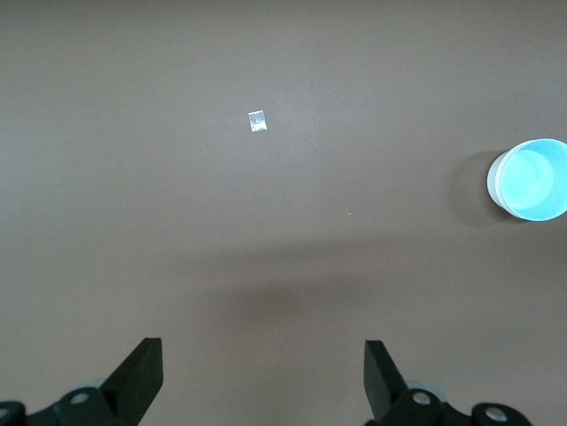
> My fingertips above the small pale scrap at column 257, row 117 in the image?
No.
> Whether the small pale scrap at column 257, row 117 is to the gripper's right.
no
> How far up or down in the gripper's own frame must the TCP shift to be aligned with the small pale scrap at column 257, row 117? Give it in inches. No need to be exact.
You'd move 7in up.
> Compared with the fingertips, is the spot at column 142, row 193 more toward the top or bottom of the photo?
The spot at column 142, row 193 is nearer the top of the photo than the fingertips.
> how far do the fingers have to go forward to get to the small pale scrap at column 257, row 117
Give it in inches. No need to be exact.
Estimated 16in.
